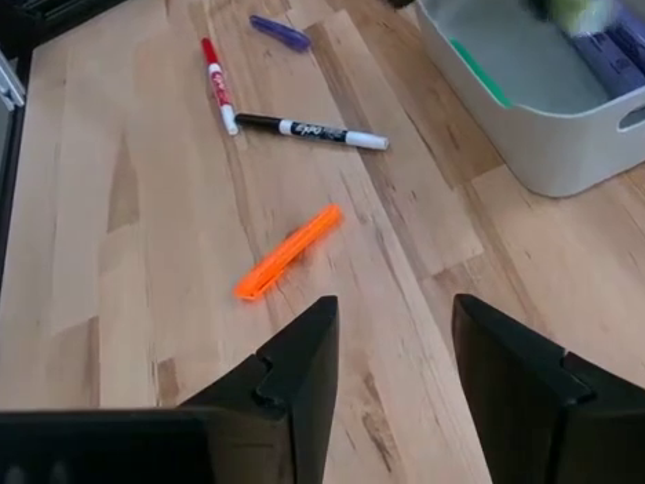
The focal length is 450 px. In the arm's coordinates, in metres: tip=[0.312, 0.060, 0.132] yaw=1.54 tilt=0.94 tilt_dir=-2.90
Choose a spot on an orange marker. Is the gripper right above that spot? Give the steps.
Orange marker: pixel (269, 269)
Where the gripper would land: (474, 407)
Error right in the image ≈ -0.118 m
Error up in the image ≈ 0.087 m
Image right, in the arm's axes = (cos(yaw), sin(yaw)) = (cos(1.54), sin(1.54)) = (0.031, 1.000)
Image up, in the arm's axes = (-sin(yaw), cos(yaw)) = (-1.000, 0.031)
Move = error right × image right + error up × image up = -0.118 × (0.031, 1.000) + 0.087 × (-1.000, 0.031) = (-0.091, -0.115) m
Target = tip + move = (0.312, 0.060) + (-0.091, -0.115) = (0.221, -0.055) m
Distance to move = √((-0.091)² + (-0.115)²) = 0.147 m
Lined up (within 0.02 m)? 0.147 ≥ 0.02, so no
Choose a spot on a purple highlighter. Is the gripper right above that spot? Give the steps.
Purple highlighter: pixel (618, 72)
Where the gripper would land: (474, 407)
Error right in the image ≈ 0.112 m
Error up in the image ≈ 0.186 m
Image right, in the arm's axes = (cos(yaw), sin(yaw)) = (cos(1.54), sin(1.54)) = (0.031, 1.000)
Image up, in the arm's axes = (-sin(yaw), cos(yaw)) = (-1.000, 0.031)
Move = error right × image right + error up × image up = 0.112 × (0.031, 1.000) + 0.186 × (-1.000, 0.031) = (-0.183, 0.118) m
Target = tip + move = (0.312, 0.060) + (-0.183, 0.118) = (0.129, 0.178) m
Distance to move = √((-0.183)² + 0.118²) = 0.218 m
Lined up (within 0.02 m)? 0.218 ≥ 0.02, so no
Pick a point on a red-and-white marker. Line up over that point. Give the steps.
Red-and-white marker: pixel (217, 76)
Where the gripper would land: (474, 407)
Error right in the image ≈ -0.188 m
Error up in the image ≈ 0.286 m
Image right, in the arm's axes = (cos(yaw), sin(yaw)) = (cos(1.54), sin(1.54)) = (0.031, 1.000)
Image up, in the arm's axes = (-sin(yaw), cos(yaw)) = (-1.000, 0.031)
Move = error right × image right + error up × image up = -0.188 × (0.031, 1.000) + 0.286 × (-1.000, 0.031) = (-0.292, -0.179) m
Target = tip + move = (0.312, 0.060) + (-0.292, -0.179) = (0.020, -0.119) m
Distance to move = √((-0.292)² + (-0.179)²) = 0.342 m
Already lined up (within 0.02 m)? 0.342 ≥ 0.02, so no
